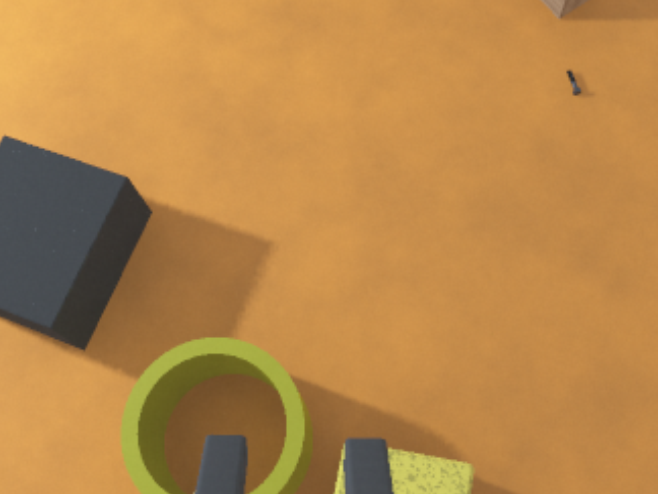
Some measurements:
Point <285, 301> has a depth from the camera of 43.9 centimeters.
The camera sees the box at pixel <41, 240> at a depth of 41.1 centimeters.
Point <547, 78> lies at roughly 48.2 centimeters from the camera.
The estimated distance from the box at pixel <41, 240> to point <200, 218> is 9.6 centimeters.
The estimated depth of point <226, 322> from the camera is 43.6 centimeters.
Point <200, 218> sits 46.3 centimeters from the camera.
Subtracting the depth of point <557, 395> from that of point <443, 116> gives 7.0 centimeters.
